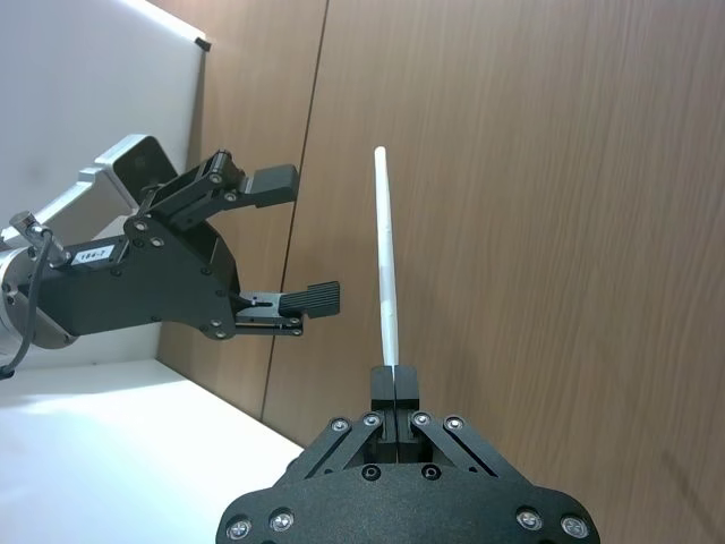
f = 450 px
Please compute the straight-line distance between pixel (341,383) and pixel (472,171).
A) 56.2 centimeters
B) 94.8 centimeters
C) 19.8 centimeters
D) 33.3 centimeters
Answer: D
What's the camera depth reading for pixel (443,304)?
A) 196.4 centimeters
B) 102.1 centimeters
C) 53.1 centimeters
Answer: C
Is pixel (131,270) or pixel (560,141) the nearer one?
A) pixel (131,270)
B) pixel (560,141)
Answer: A
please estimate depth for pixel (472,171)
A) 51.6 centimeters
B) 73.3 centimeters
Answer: A
